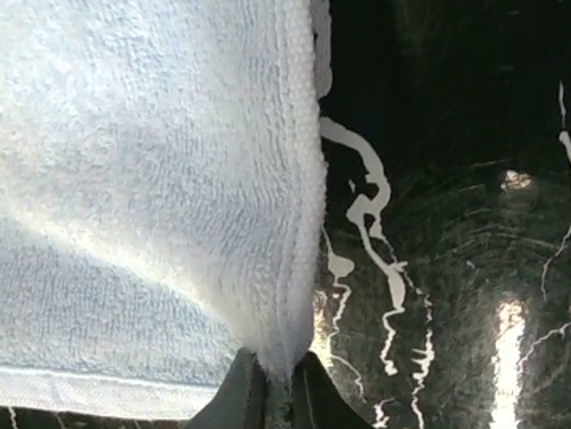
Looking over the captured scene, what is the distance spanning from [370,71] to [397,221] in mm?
37

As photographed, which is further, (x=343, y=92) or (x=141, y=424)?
(x=141, y=424)

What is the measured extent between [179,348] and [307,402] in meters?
0.063

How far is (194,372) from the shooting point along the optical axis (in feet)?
0.531

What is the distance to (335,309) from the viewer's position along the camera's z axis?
0.173 m

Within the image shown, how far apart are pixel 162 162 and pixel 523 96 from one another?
3.20 inches

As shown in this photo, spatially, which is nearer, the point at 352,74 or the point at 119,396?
the point at 352,74

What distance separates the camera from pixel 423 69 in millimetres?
131

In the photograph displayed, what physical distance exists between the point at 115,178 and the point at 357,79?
6.4 cm

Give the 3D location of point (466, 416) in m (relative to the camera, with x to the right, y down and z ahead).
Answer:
(0.054, 0.060, 0.181)

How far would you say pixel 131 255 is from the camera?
0.532ft

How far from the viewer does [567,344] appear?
0.513ft

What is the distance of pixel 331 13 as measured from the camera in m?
0.131

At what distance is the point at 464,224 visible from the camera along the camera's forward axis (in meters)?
0.147

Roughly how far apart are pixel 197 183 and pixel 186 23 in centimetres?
3.5

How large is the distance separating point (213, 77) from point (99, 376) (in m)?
0.089

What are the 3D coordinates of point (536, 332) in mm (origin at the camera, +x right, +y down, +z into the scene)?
(64, 30, 157)

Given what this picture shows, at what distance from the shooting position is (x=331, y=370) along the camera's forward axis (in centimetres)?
18.7

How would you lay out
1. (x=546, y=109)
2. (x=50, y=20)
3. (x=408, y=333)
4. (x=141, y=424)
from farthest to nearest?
1. (x=141, y=424)
2. (x=408, y=333)
3. (x=50, y=20)
4. (x=546, y=109)

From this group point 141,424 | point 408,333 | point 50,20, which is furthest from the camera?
point 141,424

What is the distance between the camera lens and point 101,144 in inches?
6.16

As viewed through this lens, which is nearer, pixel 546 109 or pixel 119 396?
pixel 546 109

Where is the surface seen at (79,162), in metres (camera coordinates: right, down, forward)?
(-0.052, -0.013, 0.161)
